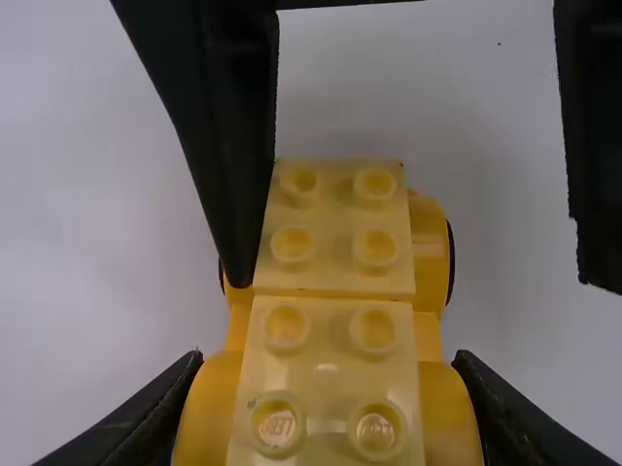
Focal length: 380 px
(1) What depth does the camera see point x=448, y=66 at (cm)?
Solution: I'd estimate 19.1 centimetres.
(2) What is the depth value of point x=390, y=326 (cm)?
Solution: Its depth is about 7.2 centimetres.
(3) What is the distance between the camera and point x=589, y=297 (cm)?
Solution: The camera is 11.7 centimetres from point x=589, y=297.
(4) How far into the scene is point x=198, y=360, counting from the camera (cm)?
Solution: About 8.4 centimetres from the camera.
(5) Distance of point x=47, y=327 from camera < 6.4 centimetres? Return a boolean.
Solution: False
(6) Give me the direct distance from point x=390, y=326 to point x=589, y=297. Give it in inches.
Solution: Around 3.3 inches, point to point.
